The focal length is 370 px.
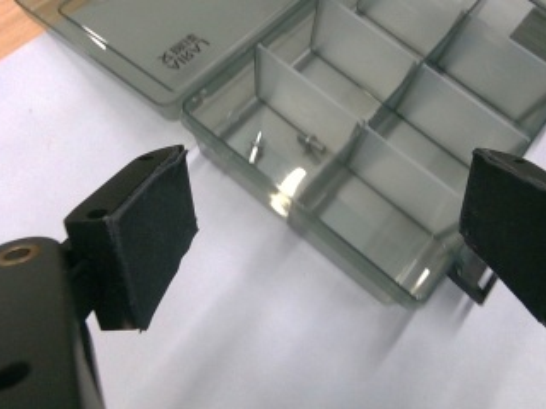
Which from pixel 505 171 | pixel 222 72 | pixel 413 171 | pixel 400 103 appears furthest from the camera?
pixel 400 103

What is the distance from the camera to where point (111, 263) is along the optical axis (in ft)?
0.244

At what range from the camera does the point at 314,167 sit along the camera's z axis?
0.654 feet

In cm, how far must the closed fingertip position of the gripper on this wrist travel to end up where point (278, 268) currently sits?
8.3

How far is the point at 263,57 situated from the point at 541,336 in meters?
0.194

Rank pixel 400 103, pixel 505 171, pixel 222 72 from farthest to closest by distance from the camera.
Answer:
pixel 400 103 > pixel 222 72 > pixel 505 171

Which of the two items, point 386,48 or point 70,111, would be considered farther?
point 70,111

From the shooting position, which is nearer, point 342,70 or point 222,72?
point 222,72

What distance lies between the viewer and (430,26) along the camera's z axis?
0.214 meters

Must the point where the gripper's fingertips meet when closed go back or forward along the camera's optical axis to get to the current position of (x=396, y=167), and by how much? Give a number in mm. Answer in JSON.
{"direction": "forward", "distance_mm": 62}

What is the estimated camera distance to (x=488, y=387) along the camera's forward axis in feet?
0.536

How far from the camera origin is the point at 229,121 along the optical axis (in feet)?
0.675

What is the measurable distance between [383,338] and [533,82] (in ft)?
0.525

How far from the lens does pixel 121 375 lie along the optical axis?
0.162 m

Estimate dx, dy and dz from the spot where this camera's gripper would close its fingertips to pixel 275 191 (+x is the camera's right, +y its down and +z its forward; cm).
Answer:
(-1.3, -0.1, 4.6)

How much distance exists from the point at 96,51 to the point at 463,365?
24.3cm

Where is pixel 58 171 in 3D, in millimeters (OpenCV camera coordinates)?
(-106, -17, 194)

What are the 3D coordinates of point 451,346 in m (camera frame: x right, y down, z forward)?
(0.085, 0.068, 0.169)

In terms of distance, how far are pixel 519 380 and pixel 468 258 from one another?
66 mm

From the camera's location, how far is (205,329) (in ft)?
0.557

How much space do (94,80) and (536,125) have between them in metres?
0.238

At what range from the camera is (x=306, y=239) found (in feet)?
0.601

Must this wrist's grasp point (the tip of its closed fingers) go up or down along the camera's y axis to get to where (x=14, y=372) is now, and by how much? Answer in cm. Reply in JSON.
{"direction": "down", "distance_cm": 2.6}

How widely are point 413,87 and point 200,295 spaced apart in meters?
0.150

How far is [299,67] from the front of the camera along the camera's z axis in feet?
0.721

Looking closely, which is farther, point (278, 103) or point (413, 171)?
point (278, 103)

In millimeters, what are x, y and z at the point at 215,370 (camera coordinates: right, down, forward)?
(-24, 73, 164)
